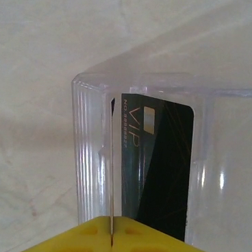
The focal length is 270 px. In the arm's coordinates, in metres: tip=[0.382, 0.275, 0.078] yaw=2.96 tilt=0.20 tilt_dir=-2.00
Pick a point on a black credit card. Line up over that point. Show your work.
Black credit card: pixel (159, 171)
Spot straight below the gripper: (105, 164)
Offset right in the image ≈ 0.023 m
Offset up in the image ≈ 0.009 m (as if seen from straight overhead; perspective puts the point's pixel below the landing spot)
Image right, in the arm's axes = (cos(yaw), sin(yaw)) = (cos(2.96), sin(2.96)) = (-0.984, 0.181)
Image up, in the arm's axes = (-sin(yaw), cos(yaw)) = (-0.181, -0.984)
Move = offset right × image right + offset up × image up = 0.023 × (-0.984, 0.181) + 0.009 × (-0.181, -0.984) = (-0.024, -0.005) m
New position = tip + move = (0.382, 0.275) + (-0.024, -0.005) = (0.358, 0.270) m
Length of the move = √((-0.024)² + (-0.005)²) = 0.025 m
Lined up already (within 0.02 m)? 0.025 ≥ 0.02, so no
